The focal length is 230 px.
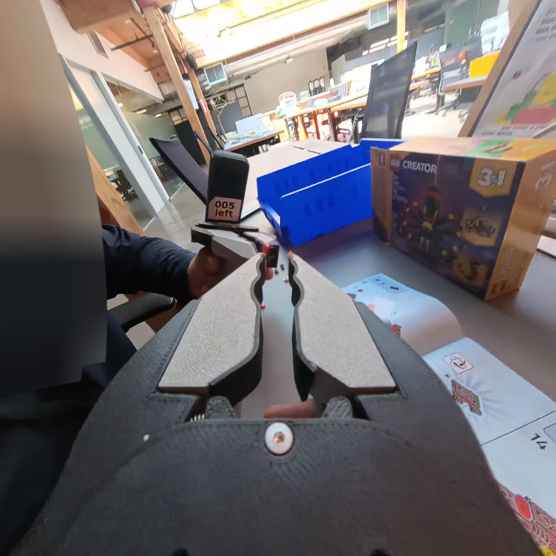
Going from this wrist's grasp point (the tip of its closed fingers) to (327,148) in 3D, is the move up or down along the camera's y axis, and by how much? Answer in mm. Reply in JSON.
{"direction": "up", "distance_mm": 706}

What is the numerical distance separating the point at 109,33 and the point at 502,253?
22.843 ft

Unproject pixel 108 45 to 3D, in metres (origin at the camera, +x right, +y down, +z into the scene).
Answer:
(-3.203, -4.389, 4.406)

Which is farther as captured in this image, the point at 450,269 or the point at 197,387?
the point at 450,269

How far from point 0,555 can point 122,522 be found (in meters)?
0.282

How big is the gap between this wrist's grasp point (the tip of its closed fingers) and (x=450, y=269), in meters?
0.233

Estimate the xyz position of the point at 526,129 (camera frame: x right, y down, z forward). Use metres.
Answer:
(0.259, -0.155, 0.243)

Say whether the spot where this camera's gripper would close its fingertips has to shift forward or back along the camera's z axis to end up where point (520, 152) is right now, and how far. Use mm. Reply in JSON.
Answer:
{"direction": "forward", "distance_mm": 28}

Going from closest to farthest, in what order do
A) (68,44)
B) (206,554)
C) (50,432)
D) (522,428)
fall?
1. (206,554)
2. (522,428)
3. (50,432)
4. (68,44)

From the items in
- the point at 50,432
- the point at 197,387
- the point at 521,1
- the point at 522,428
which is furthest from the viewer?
the point at 521,1

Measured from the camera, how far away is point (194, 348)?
2.93 inches

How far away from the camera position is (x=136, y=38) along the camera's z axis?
483.8cm

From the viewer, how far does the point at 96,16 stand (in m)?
3.506

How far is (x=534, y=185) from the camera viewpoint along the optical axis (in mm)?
180

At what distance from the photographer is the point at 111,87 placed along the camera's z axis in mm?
4707

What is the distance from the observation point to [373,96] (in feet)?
4.833

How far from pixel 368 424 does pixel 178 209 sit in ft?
16.344

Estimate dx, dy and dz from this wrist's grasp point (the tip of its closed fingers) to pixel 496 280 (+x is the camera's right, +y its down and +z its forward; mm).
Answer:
(216, 16, 78)

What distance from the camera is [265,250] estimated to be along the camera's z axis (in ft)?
0.568

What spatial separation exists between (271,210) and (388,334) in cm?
45.1

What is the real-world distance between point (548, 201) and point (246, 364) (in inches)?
10.91

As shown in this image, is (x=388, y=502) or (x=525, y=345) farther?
(x=525, y=345)

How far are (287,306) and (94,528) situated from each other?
0.949ft

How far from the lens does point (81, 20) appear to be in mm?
3500

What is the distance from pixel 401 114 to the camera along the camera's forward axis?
120.3 centimetres

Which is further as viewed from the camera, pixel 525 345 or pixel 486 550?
pixel 525 345

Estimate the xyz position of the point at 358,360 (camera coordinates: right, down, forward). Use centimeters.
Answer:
(2.5, 2.5, 7.2)
